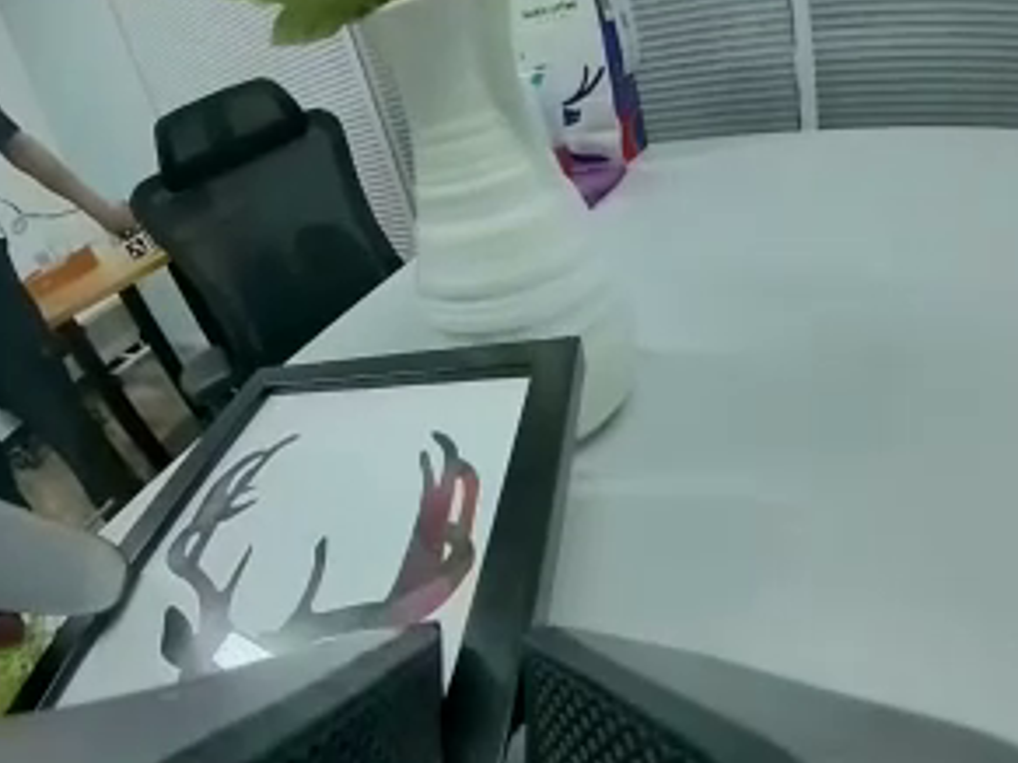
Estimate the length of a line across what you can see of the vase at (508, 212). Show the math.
True size ≈ 6.8 cm
Edges: (413, 248), (574, 189)
Apparent size = √((574 - 413)² + (248 - 189)²) = 171 px
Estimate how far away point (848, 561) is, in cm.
15.7
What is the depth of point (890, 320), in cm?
24.8
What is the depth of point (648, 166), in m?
0.590
